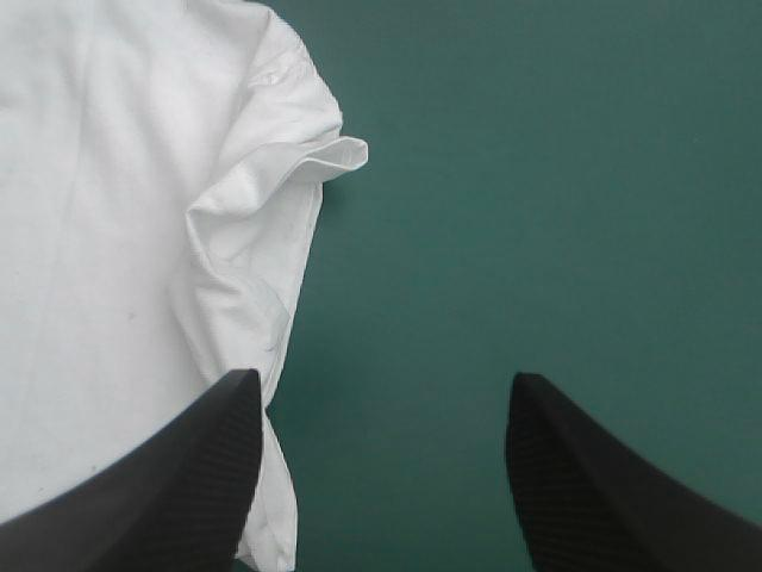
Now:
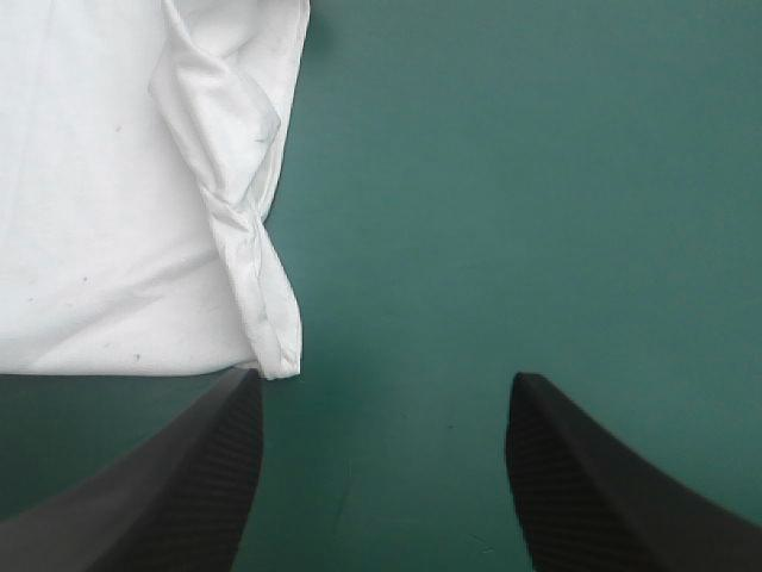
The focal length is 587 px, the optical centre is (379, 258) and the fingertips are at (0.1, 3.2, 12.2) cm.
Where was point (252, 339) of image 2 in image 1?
[253, 547]
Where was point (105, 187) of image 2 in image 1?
[116, 375]
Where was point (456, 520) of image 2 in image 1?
out of view
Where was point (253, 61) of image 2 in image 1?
[264, 248]
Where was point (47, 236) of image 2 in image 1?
[58, 425]
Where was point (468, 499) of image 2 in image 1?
out of view
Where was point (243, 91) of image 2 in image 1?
[257, 306]
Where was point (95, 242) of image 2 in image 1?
[105, 429]
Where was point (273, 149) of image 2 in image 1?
[280, 346]
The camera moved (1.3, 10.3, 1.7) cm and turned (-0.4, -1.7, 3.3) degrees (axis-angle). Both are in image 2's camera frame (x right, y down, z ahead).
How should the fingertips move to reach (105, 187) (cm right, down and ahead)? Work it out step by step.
Same point in image 1: (116, 375)
Lens distortion: small
Without the rotation = (116, 375) rotated by (0.4, 1.7, -3.3) degrees = (144, 384)
Disparity in y = 384 − 187 = 197 px
Pixels from centre = 384 − 258 = 126 px
Depth = (focal length × move down − pixels from centre × move ahead) ÷ disparity = (587 × 10.3 − 126 × 1.7) ÷ 197 = (6046.1 − 214.2) ÷ 197 = 5831.9 ÷ 197 = 29.6 cm
Right of the camera = (x − centre x) × depth ÷ focal length = (105 − 379) × 29.6 ÷ 587 = -13.8 cm
Down from the camera = (y − centre y) × depth ÷ focal length = (187 − 258) × 29.6 ÷ 587 = -3.6 cm
From the fingertips = (right, down, depth) − fingertips = (-13.8, -3.6, 29.6) − (0.1, 3.2, 12.2) = (-13.9, -6.8, 17.4) cm
Between the fingers? no
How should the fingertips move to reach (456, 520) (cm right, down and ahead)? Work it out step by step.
Same point in image 1: out of view, so can't triangulate
Depth ≈ 30.4 cm
Right of the camera ≈ 3.9 cm
Down from the camera ≈ 13.4 cm
From the fingertips = (right, down, depth) − fingertips = (3.9, 13.4, 30.4) − (0.1, 3.2, 12.2) = (3.8, 10.2, 18.2) cm
Between the fingers? no
